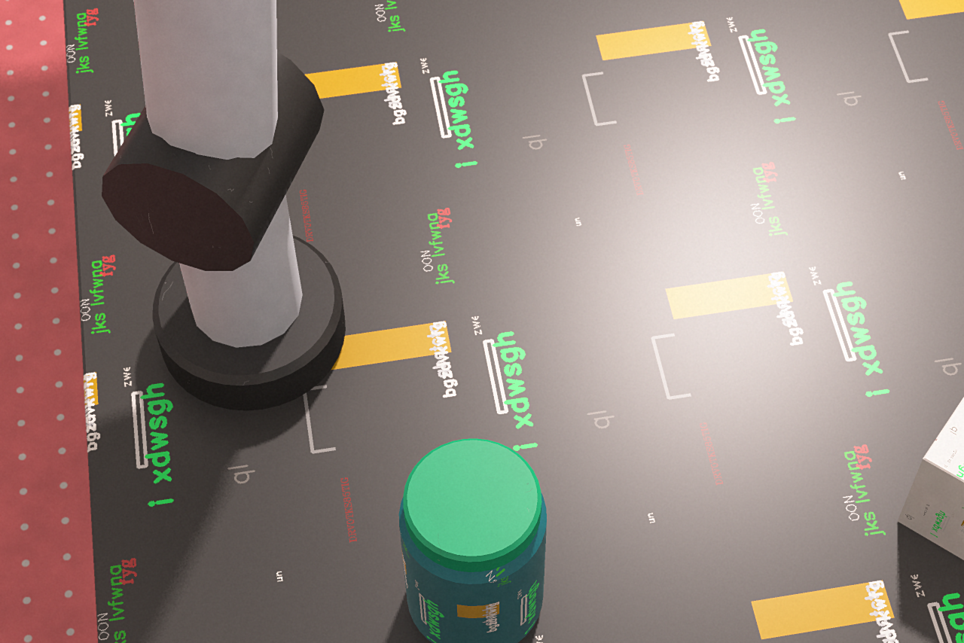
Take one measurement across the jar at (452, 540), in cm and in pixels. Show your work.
Physical size ≈ 6.9 cm
Opposite edges: (401, 540), (545, 540)
Apparent size = 545 − 401 = 144 px
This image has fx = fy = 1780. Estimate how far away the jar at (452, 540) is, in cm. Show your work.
Depth = focal length × physical size / apparent size = 1780 × 6.9 / 144 = 85.3 cm
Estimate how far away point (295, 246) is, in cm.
101.9
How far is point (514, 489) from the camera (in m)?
0.843
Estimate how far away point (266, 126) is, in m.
0.847
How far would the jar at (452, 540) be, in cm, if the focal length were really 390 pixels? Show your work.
Depth = focal length × physical size / apparent size = 390 × 6.9 / 144 = 18.7 cm
